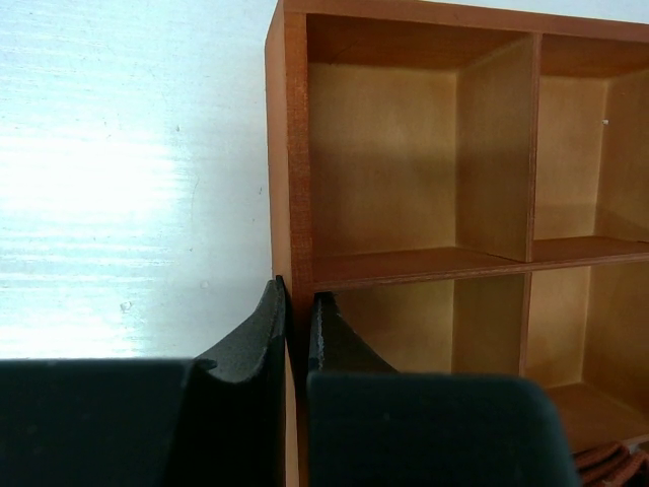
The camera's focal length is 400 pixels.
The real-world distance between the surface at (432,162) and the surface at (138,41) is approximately 128 mm.
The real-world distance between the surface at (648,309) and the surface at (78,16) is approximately 268 mm.
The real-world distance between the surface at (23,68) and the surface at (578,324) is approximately 275 mm.
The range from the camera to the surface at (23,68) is 137 mm.
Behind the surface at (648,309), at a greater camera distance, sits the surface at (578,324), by 28 mm.
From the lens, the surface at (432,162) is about 179 mm away.
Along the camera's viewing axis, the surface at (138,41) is 145 mm out.
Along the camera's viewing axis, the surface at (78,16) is 139 mm out.
